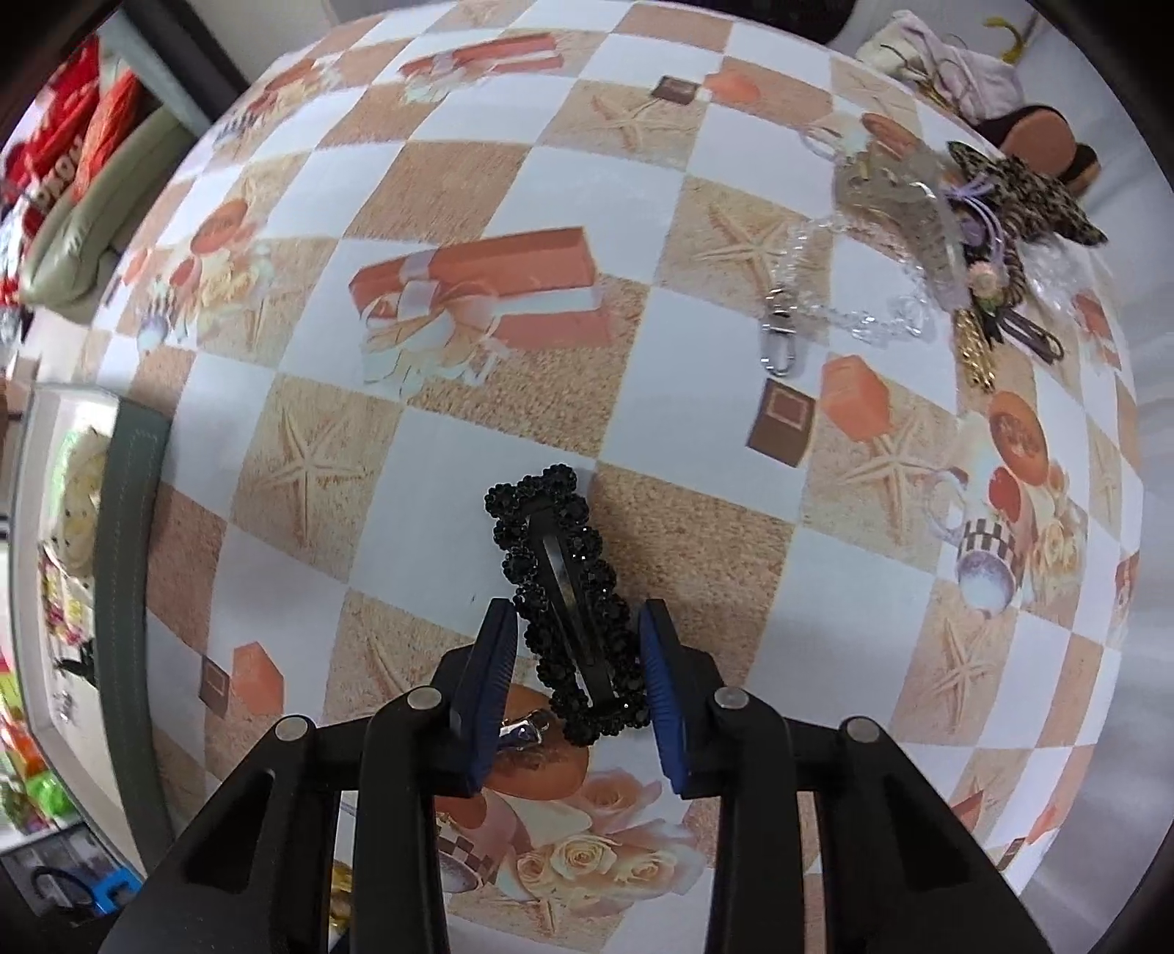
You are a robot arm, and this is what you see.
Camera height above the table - 135 mm.
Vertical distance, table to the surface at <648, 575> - 0 mm.
